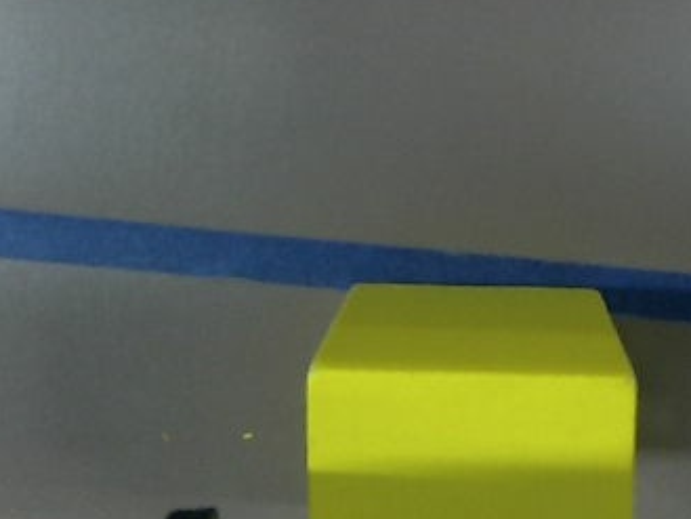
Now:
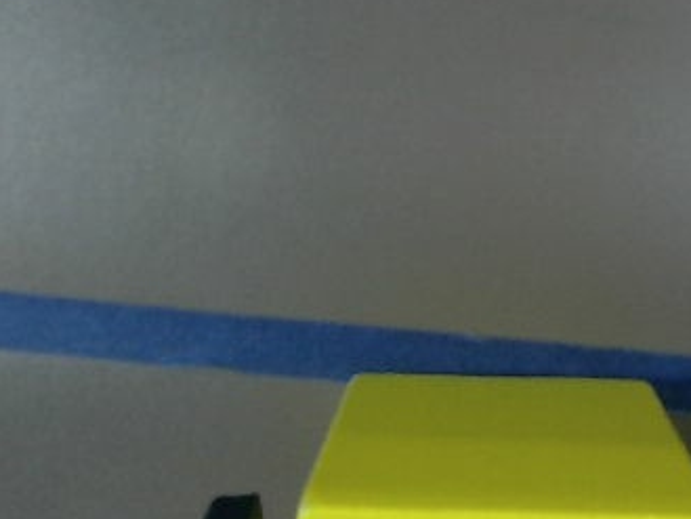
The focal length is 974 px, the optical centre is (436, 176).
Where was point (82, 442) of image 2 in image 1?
[128, 340]
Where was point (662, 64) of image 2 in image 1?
[611, 24]
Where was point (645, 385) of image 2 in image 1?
[594, 292]
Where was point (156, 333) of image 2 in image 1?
[190, 249]
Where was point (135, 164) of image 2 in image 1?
[172, 108]
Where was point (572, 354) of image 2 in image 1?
[535, 267]
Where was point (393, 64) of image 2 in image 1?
[387, 24]
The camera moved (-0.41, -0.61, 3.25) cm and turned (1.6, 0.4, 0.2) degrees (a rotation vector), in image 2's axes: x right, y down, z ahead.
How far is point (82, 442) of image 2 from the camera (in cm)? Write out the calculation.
Same point in image 1: (128, 340)
Lens distortion: small
Without the rotation = (128, 340) rotated by (-1.6, -0.4, -0.2) degrees = (120, 370)
Shift in y = 370 - 442 = -72 px
Pixels from centre = 370 - 176 = 194 px
Depth = (focal length × move down - pixels from centre × move ahead) / shift = (974 × (-0.61) - 194 × 3.25) / (-72) = (-594.14 - 630.5) / (-72) = -1224.64 / (-72) = 17.0 cm
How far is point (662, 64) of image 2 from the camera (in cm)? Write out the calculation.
Same point in image 1: (611, 24)
Lens distortion: small
Without the rotation = (611, 24) rotated by (-1.6, -0.4, -0.2) degrees = (603, 51)
Shift in x = 603 - 662 = -59 px
Pixels from centre = 603 - 436 = 167 px
Depth = (focal length × move right - pixels from centre × move ahead) / shift = (974 × (-0.41) - 167 × 3.25) / (-59) = (-399.34 - 542.75) / (-59) = -942.09 / (-59) = 16.0 cm
